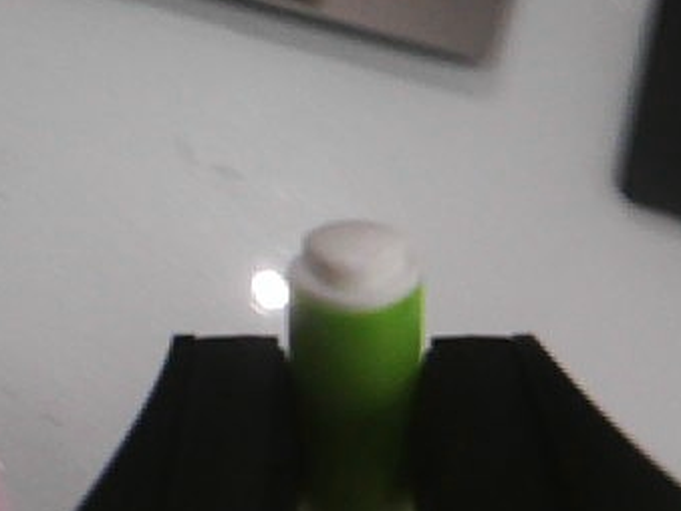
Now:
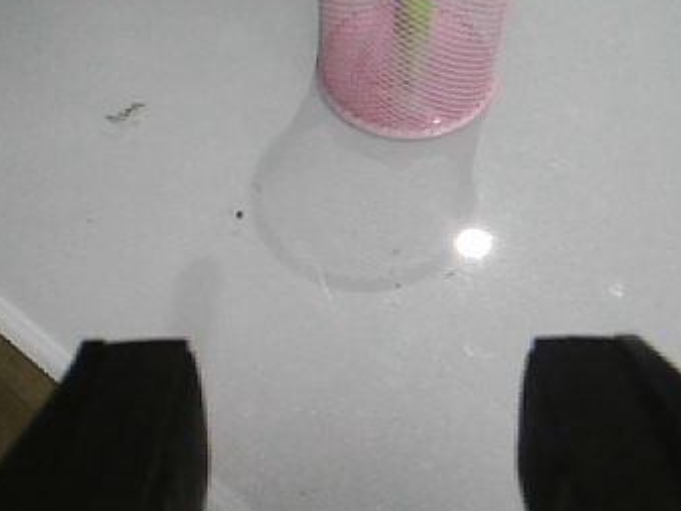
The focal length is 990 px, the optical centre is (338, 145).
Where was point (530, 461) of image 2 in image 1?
on the gripper
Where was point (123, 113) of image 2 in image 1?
out of view
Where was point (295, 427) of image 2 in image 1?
out of view
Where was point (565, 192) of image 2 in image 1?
out of view
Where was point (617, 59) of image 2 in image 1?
hidden
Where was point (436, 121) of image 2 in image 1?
out of view
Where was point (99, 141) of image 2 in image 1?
out of view
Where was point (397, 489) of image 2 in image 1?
out of view
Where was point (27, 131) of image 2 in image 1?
out of view
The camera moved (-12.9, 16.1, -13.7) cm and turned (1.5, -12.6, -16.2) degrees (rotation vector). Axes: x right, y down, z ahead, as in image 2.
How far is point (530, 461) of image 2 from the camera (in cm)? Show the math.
In image 1: it moves with the camera, so can't triangulate
Estimated depth ≈ 10.8 cm
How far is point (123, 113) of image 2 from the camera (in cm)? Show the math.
In image 1: out of view, so can't triangulate
Estimated depth ≈ 43.7 cm
